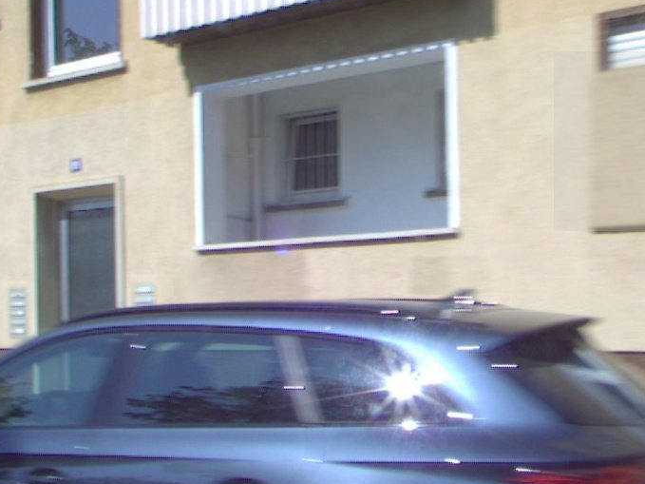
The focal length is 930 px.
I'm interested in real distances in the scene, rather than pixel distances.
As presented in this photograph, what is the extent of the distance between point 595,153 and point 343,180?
3.09 metres

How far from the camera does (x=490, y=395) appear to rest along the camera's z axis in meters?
2.94

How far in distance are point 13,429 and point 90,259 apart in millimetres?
7372

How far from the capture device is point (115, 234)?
1104 centimetres

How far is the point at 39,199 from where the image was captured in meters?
9.72

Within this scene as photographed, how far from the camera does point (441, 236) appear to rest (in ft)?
23.5

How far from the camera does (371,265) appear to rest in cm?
747

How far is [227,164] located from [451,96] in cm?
289

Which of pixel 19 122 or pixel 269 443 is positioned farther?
pixel 19 122

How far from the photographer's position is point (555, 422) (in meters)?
2.82

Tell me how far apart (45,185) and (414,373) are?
23.9 feet

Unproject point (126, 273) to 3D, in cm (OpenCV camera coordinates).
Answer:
(-188, 30, 900)

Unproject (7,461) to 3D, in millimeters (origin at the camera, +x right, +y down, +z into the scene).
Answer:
(-1265, 845, 3708)

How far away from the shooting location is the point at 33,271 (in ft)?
31.9

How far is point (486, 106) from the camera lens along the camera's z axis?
7004 millimetres

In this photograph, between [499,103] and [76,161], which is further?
[76,161]

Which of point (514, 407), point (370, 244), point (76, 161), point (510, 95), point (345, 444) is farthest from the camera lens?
point (76, 161)

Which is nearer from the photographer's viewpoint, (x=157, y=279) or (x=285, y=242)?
(x=285, y=242)

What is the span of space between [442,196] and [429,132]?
0.58 meters

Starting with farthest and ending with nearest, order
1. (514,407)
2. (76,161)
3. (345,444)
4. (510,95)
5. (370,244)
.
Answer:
(76,161) → (370,244) → (510,95) → (345,444) → (514,407)

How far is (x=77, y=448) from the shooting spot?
3.54 metres

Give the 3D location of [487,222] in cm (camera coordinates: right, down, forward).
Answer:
(123, -13, 694)

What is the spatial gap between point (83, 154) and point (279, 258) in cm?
259
